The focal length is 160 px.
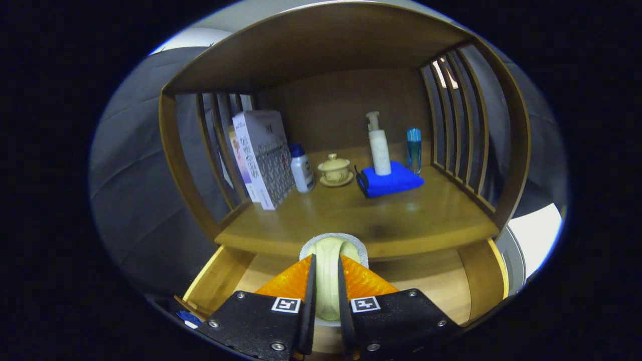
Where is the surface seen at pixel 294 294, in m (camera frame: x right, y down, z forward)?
(-0.019, 0.072, 0.076)

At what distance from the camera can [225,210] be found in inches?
12.78

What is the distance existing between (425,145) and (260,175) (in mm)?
451

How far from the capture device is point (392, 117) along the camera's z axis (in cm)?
38.9

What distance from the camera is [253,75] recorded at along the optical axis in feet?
0.889

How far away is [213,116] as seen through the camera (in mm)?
278

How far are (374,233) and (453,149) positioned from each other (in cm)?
29.0

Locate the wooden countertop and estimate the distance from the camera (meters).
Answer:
(351, 215), 0.283 meters

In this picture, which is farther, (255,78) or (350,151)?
(350,151)

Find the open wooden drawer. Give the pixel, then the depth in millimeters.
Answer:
[221, 281], 223 millimeters

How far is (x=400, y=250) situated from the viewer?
185 mm

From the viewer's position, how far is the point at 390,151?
0.440 meters

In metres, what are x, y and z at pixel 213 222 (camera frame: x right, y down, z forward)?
(-0.232, 0.085, 0.275)

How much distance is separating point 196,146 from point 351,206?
35.0 centimetres

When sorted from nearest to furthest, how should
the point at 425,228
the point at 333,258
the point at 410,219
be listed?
the point at 333,258 → the point at 425,228 → the point at 410,219

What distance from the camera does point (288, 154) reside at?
1.419 feet

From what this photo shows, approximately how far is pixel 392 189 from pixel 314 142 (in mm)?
272

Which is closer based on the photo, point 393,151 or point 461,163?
point 461,163

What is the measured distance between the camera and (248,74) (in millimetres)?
253

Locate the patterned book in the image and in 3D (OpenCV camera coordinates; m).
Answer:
(263, 158), at (-0.132, -0.070, 0.324)

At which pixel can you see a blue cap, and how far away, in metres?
[296,150], 0.364 metres
